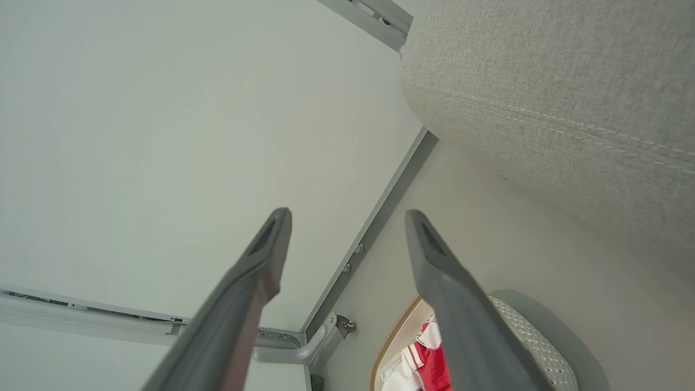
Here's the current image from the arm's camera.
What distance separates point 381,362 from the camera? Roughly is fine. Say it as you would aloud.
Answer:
Twenty inches
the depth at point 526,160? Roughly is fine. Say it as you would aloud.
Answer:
Nine inches
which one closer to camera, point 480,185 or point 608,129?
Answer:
Point 608,129
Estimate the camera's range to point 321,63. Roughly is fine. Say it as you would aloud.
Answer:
Twenty-five inches
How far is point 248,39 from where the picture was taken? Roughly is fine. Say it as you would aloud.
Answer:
Twenty-three inches
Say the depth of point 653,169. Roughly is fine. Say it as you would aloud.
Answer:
Six inches
